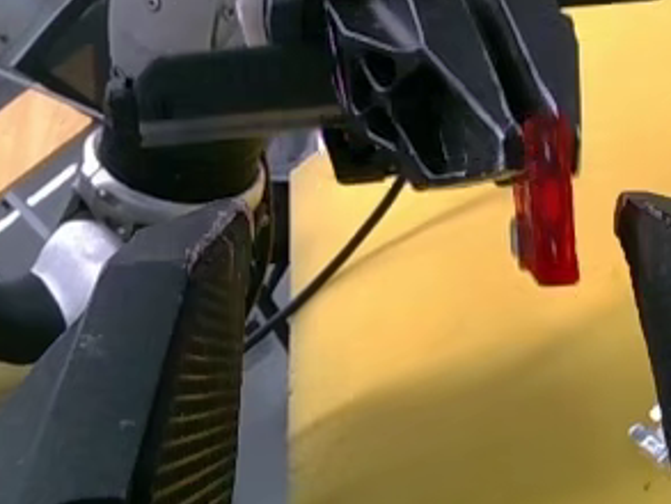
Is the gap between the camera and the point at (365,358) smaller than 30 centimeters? No
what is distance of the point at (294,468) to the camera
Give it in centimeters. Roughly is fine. About 40 centimeters
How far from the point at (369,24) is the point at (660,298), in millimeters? About 71 millimeters
